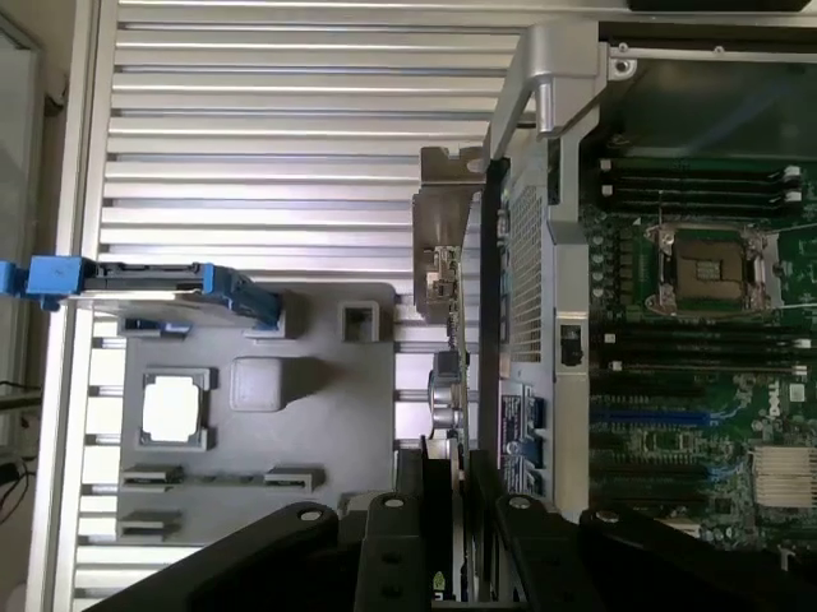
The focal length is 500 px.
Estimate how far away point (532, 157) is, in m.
0.270
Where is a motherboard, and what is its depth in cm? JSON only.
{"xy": [702, 242], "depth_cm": 39.6}
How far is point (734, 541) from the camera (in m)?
0.378
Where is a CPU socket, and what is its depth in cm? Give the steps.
Pixel: (716, 268)
Opposite edges: (658, 270), (775, 270)
Size in the image = 775 - 658 = 117 px
Physical size ≈ 8.9 cm
Distance = focal length · physical size / size in the image = 500 · 8.9 / 117 = 38.0 cm
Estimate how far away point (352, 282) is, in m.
0.418
